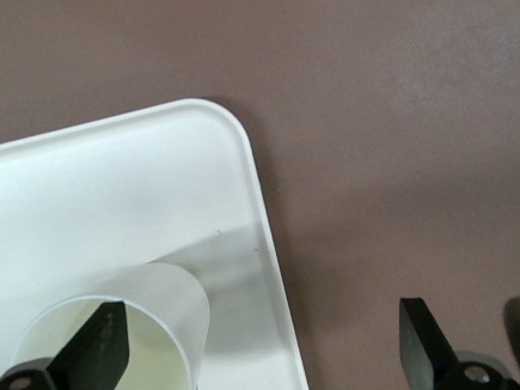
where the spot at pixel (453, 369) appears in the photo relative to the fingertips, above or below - Below.
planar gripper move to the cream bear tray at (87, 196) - Left 10.8 cm / up 1.3 cm.
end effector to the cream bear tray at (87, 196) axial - 10.9 cm.
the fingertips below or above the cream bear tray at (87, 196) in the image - Below.
